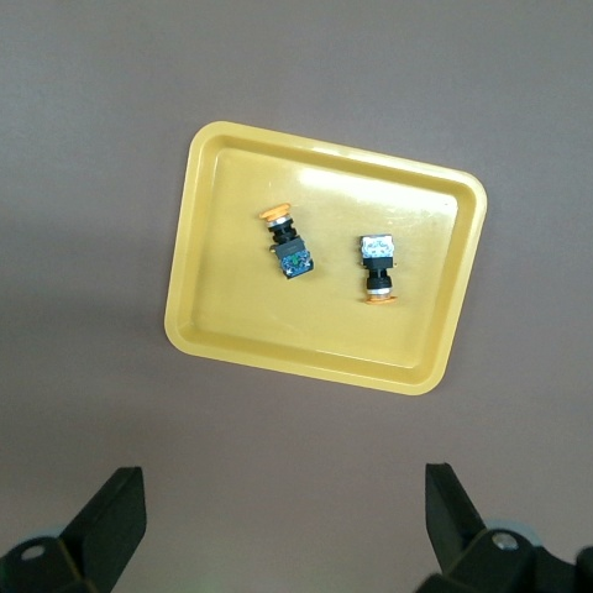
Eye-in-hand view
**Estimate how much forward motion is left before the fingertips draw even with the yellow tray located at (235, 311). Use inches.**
roughly 16.3 inches

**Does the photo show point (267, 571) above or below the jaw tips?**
below

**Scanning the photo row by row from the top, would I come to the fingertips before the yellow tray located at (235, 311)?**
no

